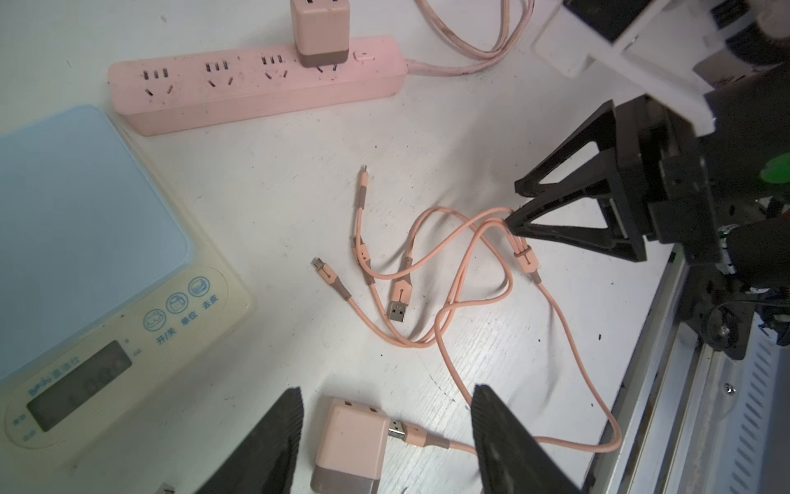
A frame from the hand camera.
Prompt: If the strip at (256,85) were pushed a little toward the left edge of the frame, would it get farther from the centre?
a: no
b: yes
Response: b: yes

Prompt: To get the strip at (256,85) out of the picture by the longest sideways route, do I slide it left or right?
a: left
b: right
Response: b: right

